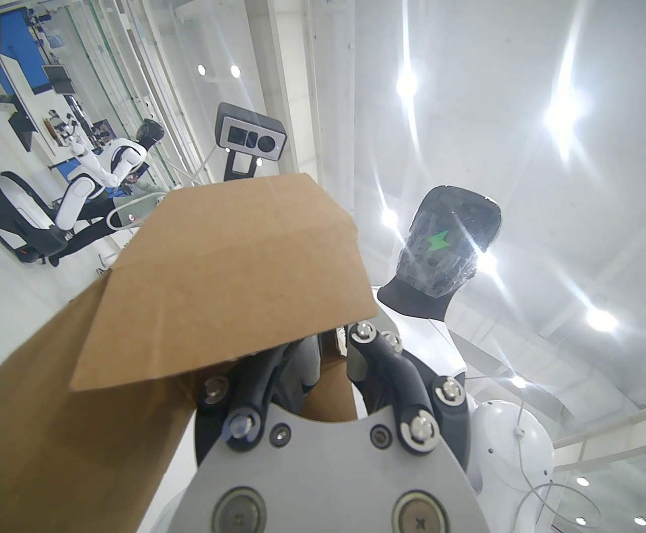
Measured from the camera, pixel column 366, row 82 is 4.1 metres away.
Of pixel column 537, row 227 and pixel column 571, row 387, the one farther from the camera is pixel column 571, row 387.
From the camera's viewpoint, the closer of pixel column 532, row 214 and pixel column 558, row 117 is pixel column 558, row 117.
Pixel column 104, row 20 appears at a camera distance of 4.0 metres.
The camera depth at pixel column 462, row 91 is 3.3 metres.
The estimated distance from pixel column 532, row 214 to pixel column 537, row 227 is 0.2 metres.
As the crow flies, pixel column 104, row 20 to pixel column 571, row 387 is 11.2 metres.
